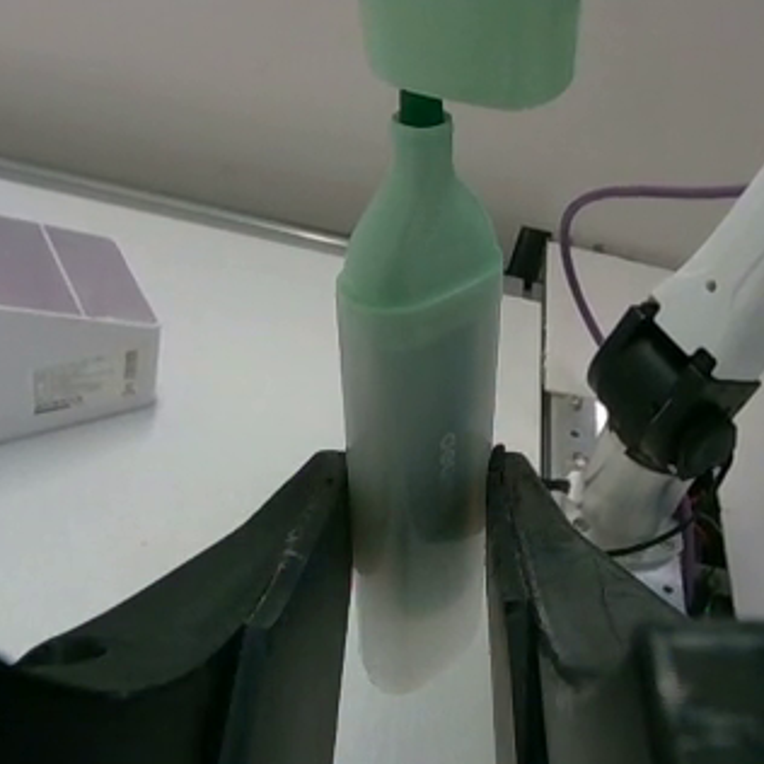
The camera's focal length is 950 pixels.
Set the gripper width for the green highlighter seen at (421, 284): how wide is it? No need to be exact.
21 mm
